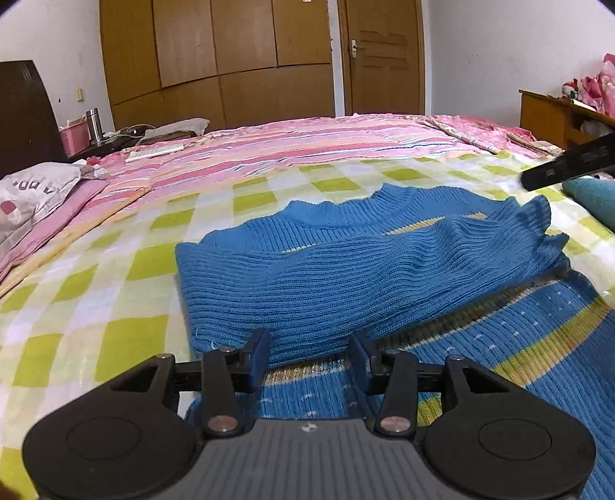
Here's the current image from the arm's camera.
1. what is distance between point [216, 275] and point [237, 301]
Answer in centimetres. Round it. Tell me briefly.
Approximately 3 cm.
2. Depth of point [244, 444] from the viewer (centimetres)? Round it. Tell me briefly.
Estimated at 5 cm.
3. Next, the distance between point [405, 37] and point [366, 247]. Answer in centimetres. Round it. Tell me briefly.
317 cm or so.
4. What's the depth of point [237, 301] in this frame (centimetres)? Round it. Tell me briefly.
The camera is 18 cm from point [237, 301].
5. Less than 10 cm between the lens and point [366, 247]? (yes/no)
No
6. From the camera, how far is point [405, 37] (centimetres)? Round it. Tell me briefly.
It's roughly 230 cm from the lens.
7. Can you tell how far point [401, 30] is from the camera (centimetres)? Round it. Tell me briefly.
225 cm or so.
8. Find the depth of point [455, 263]. Answer in centimetres. Round it. Tell me briefly.
Approximately 19 cm.
